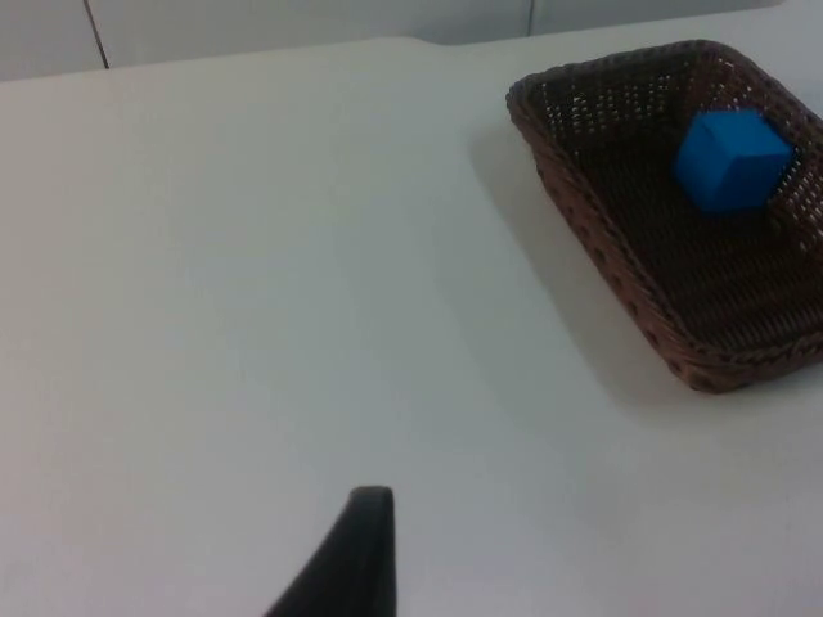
width of the small blue cube @ (x=733, y=160)?
A. 2.7 in
B. 3.9 in
Answer: A. 2.7 in
